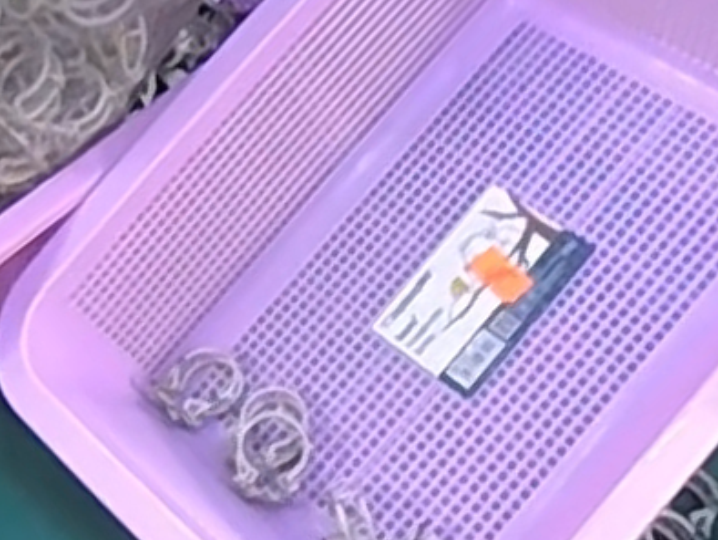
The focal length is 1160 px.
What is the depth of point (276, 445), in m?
0.379
